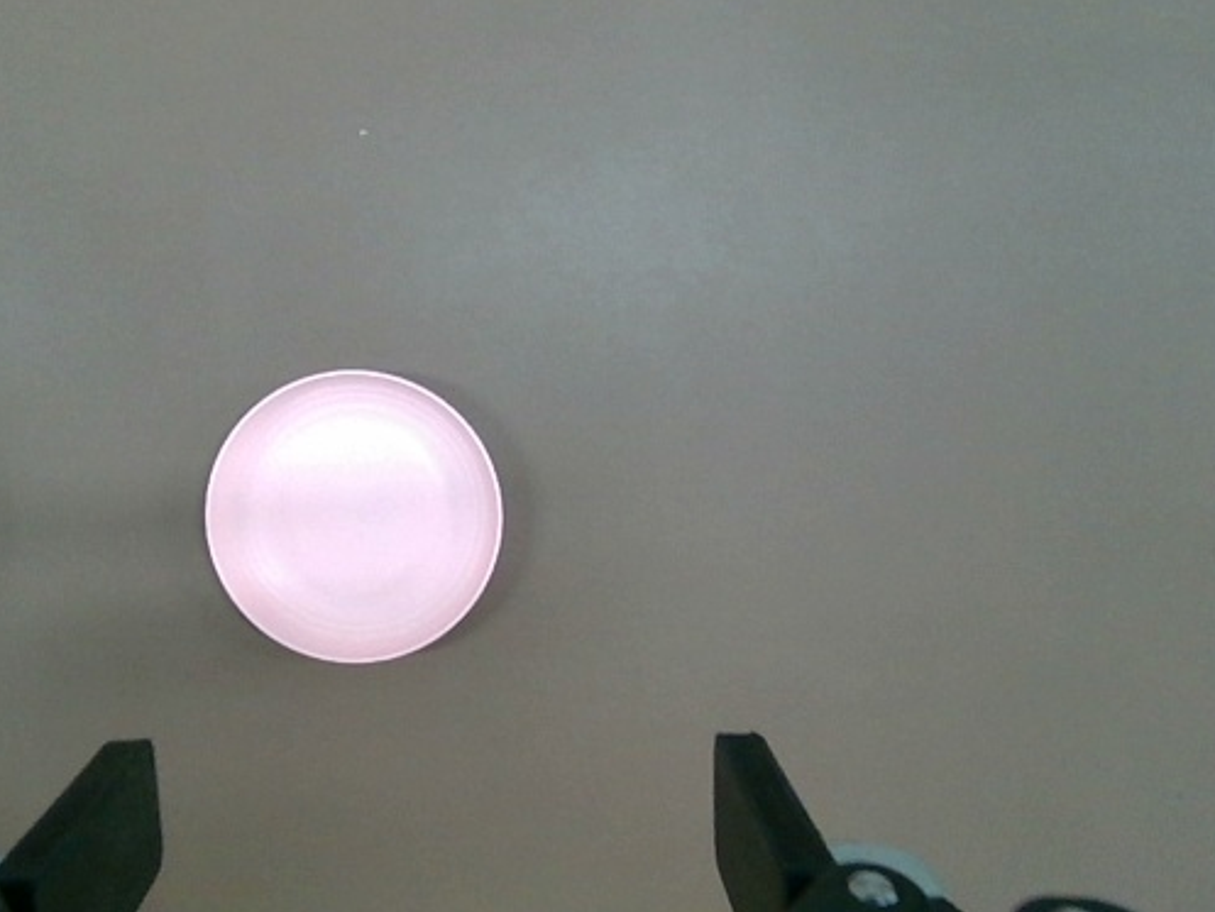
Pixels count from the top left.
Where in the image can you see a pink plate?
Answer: (355, 517)
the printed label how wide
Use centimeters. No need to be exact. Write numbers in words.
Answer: not in this picture
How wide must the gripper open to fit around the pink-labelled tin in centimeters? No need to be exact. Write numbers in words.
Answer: not found
